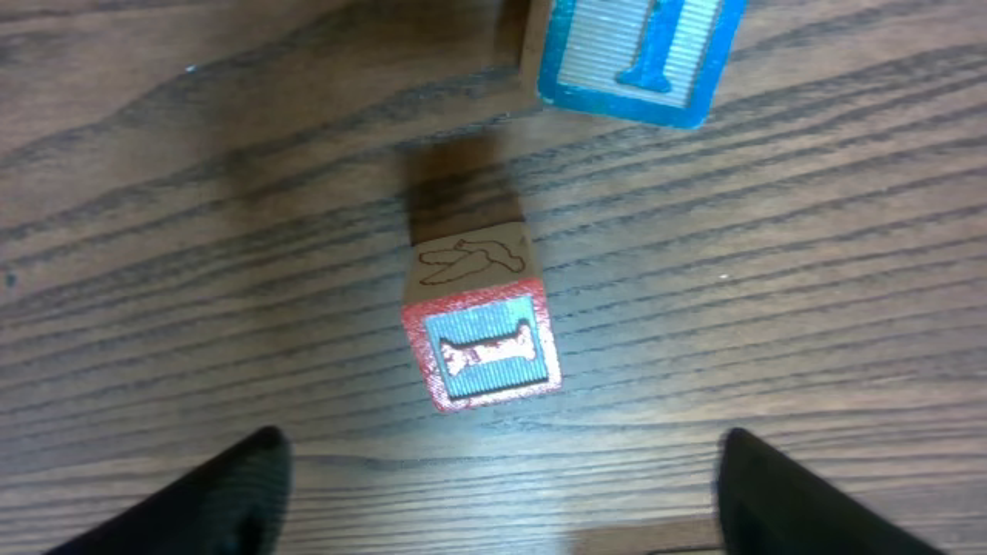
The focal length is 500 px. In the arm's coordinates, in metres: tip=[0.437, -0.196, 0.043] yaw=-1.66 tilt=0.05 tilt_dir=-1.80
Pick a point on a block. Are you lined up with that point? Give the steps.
Block: pixel (474, 313)
Going straight down, the gripper lands at: (486, 391)
Error right in the image ≈ -0.003 m
Error up in the image ≈ 0.021 m
Image right, in the arm's axes = (cos(yaw), sin(yaw)) = (cos(-1.66), sin(-1.66)) = (-0.089, -0.996)
Image up, in the arm's axes = (-sin(yaw), cos(yaw)) = (0.996, -0.089)
Move = error right × image right + error up × image up = -0.003 × (-0.089, -0.996) + 0.021 × (0.996, -0.089) = (0.021, 0.001) m
Target = tip + move = (0.437, -0.196) + (0.021, 0.001) = (0.458, -0.195) m
Length of the move = √(0.021² + 0.001²) = 0.021 m
Lined up (within 0.02 m)? 0.021 ≥ 0.02, so no
